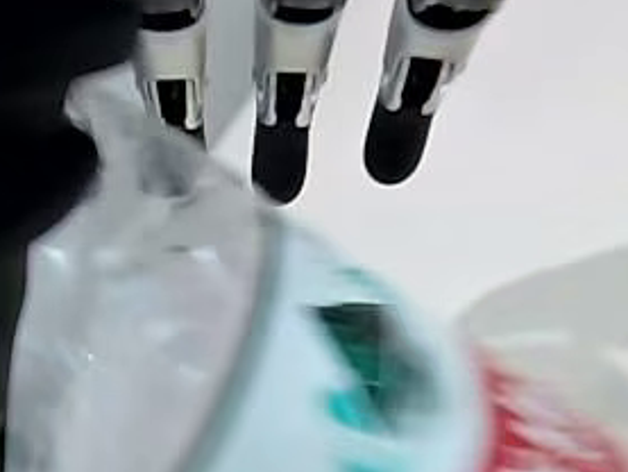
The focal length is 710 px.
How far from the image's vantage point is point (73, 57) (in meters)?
0.057

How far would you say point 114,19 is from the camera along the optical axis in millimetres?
62

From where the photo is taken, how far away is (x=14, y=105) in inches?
2.08

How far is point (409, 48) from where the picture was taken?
5.55 inches

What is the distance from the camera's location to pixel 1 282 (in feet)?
0.188
